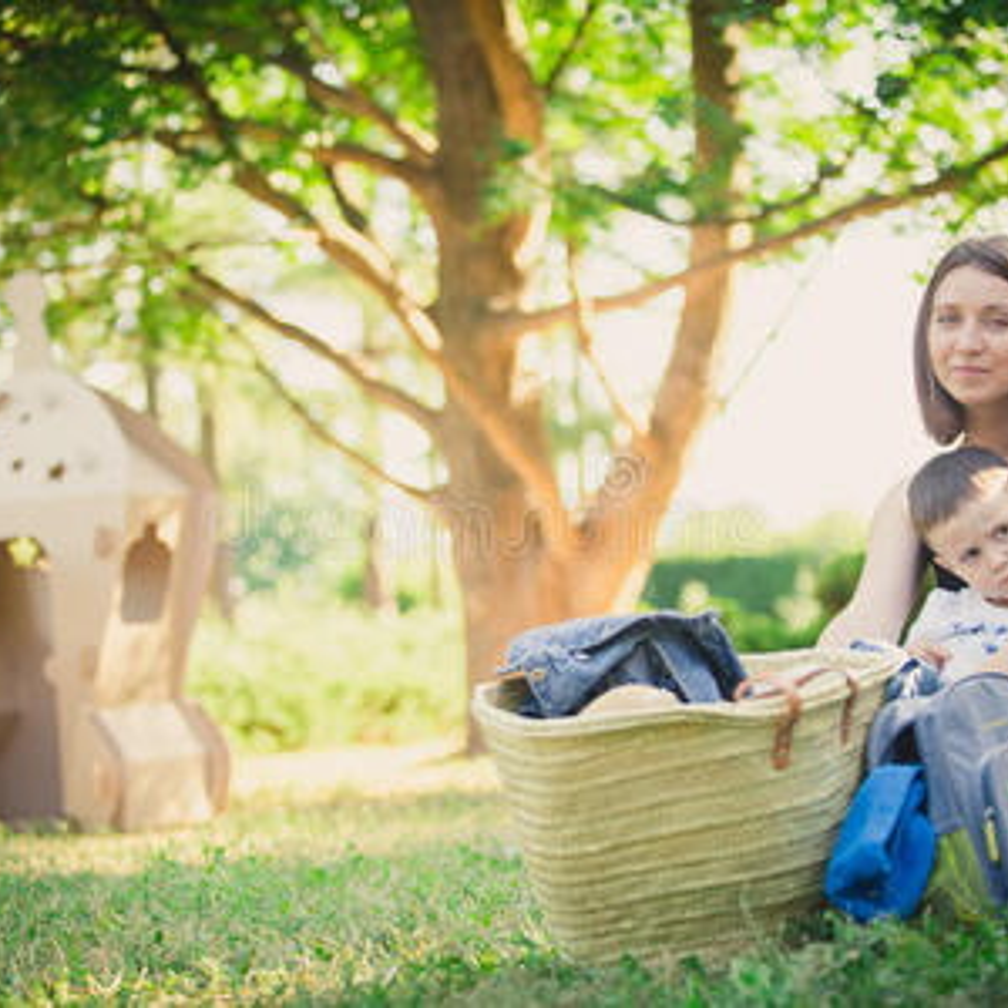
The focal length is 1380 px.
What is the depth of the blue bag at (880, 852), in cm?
241.6
